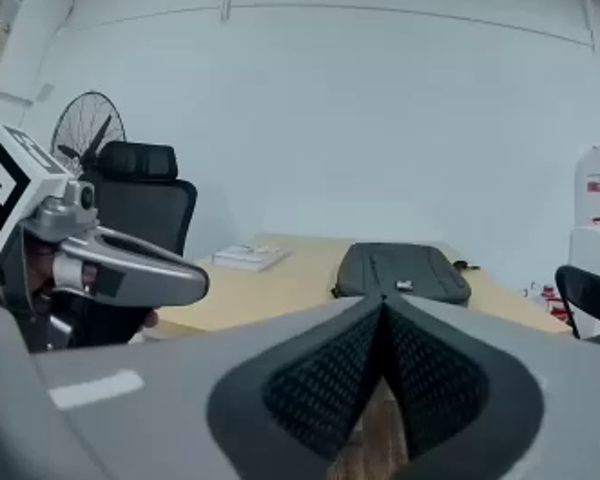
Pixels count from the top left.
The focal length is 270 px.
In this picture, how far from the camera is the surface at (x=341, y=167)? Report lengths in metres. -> That's 1.350 metres.
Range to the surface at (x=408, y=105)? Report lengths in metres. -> About 1.194 metres from the camera.
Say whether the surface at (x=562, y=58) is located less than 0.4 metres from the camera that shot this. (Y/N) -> N
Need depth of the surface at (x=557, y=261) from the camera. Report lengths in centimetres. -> It's roughly 115.1 centimetres from the lens.
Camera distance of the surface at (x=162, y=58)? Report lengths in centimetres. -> Somewhere near 150.0 centimetres.
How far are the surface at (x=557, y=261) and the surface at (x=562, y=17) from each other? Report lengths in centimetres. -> It's about 160.4 centimetres.
